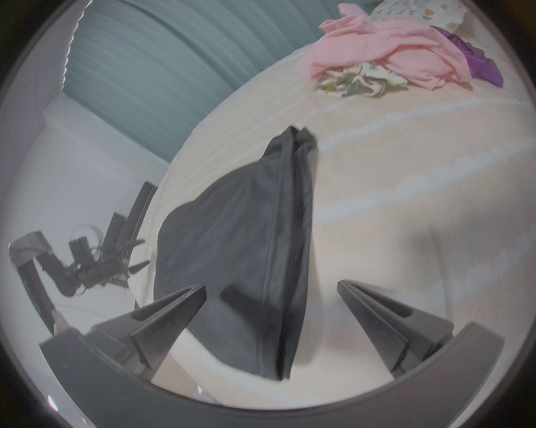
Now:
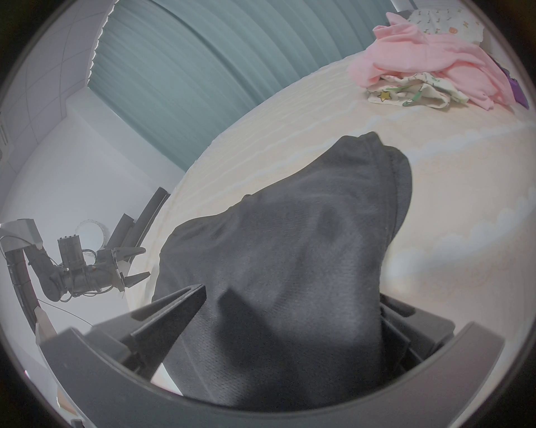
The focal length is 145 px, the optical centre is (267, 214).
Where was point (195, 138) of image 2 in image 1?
[176, 129]
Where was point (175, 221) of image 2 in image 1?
[165, 211]
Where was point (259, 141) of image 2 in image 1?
[231, 134]
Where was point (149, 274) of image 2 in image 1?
[149, 261]
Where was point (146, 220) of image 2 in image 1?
[137, 215]
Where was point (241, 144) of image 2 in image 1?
[218, 136]
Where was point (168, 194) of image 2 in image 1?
[155, 187]
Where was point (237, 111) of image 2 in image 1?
[216, 98]
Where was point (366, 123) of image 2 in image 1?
[306, 117]
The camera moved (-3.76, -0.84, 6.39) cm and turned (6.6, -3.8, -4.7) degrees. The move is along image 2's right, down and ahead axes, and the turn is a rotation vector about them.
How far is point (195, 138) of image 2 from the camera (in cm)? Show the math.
Same point in image 1: (176, 129)
Lens distortion: too large to triangulate
Depth ≈ 167.6 cm
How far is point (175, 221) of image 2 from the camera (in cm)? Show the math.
Same point in image 1: (165, 211)
Lens distortion: too large to triangulate
Depth ≈ 41.1 cm
